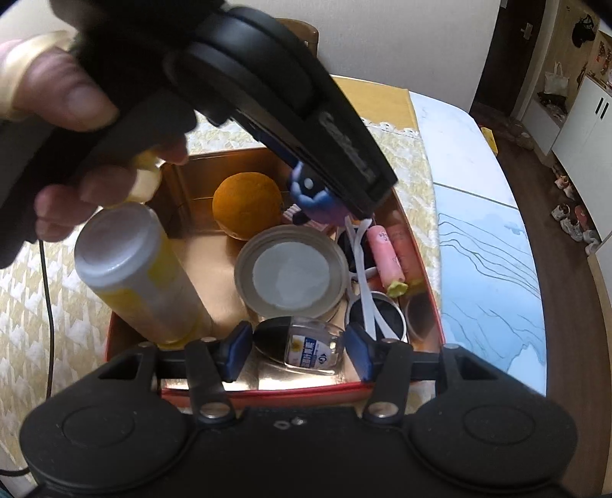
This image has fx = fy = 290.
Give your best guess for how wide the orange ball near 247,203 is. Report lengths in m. Roughly 0.052 metres.
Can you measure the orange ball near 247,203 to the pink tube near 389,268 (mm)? It comes to 110 millimetres.
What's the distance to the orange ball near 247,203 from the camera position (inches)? The camera is 7.7 inches from the orange ball near 247,203.
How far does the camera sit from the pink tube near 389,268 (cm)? Estimated at 19.3 centimetres.
